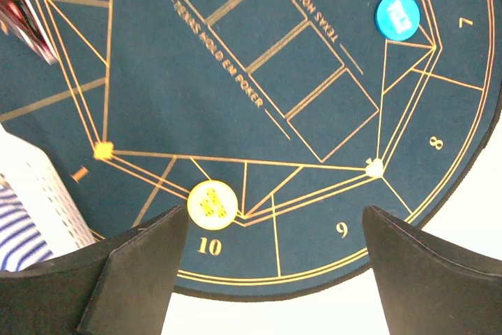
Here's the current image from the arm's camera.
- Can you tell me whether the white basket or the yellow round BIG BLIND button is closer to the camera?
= white basket
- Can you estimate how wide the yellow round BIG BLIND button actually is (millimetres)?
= 52
